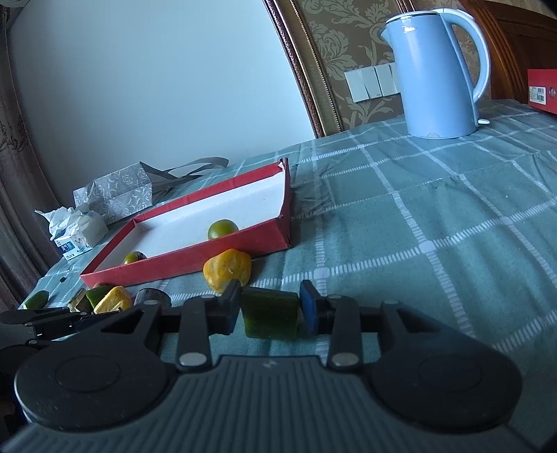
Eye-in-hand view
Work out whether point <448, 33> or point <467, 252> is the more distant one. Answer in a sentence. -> The more distant is point <448, 33>.
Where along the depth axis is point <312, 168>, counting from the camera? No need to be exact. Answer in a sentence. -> It's 426 millimetres away.
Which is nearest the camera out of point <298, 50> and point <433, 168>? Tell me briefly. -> Should be point <433, 168>.
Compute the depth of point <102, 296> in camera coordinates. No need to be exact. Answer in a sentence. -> The depth is 255 millimetres.
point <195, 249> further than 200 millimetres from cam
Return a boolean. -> True
